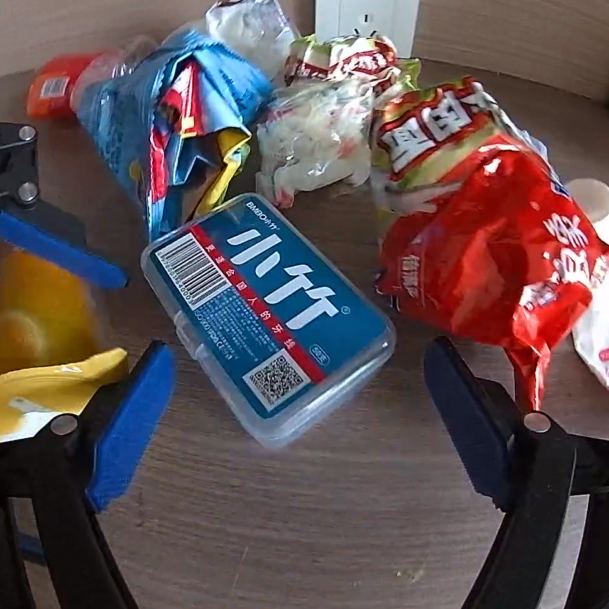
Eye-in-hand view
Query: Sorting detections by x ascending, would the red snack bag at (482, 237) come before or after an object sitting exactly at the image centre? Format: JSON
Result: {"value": "after"}
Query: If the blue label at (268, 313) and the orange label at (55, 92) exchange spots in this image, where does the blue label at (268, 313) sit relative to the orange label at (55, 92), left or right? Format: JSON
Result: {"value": "left"}
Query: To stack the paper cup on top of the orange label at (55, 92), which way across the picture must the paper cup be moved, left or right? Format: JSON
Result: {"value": "left"}
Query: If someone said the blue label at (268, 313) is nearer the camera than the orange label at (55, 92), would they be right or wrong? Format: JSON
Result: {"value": "right"}
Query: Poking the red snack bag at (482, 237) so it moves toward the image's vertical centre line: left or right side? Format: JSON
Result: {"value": "right"}
